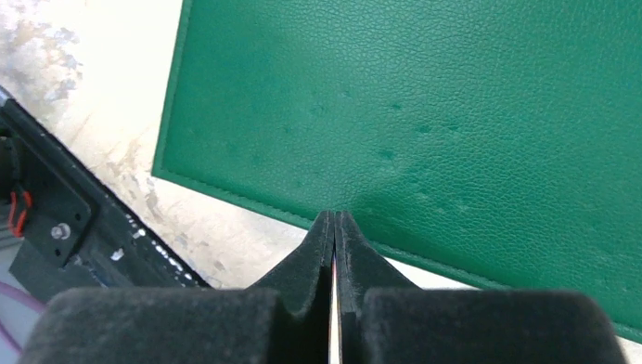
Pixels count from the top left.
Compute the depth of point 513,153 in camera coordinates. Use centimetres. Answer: 14.2 cm
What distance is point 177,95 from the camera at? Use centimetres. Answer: 18.7 cm
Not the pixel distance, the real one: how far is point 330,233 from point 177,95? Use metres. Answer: 0.112 m
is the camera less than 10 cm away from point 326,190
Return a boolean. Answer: False
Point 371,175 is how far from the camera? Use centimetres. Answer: 16.1 cm
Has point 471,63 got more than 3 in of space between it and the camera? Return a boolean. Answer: True
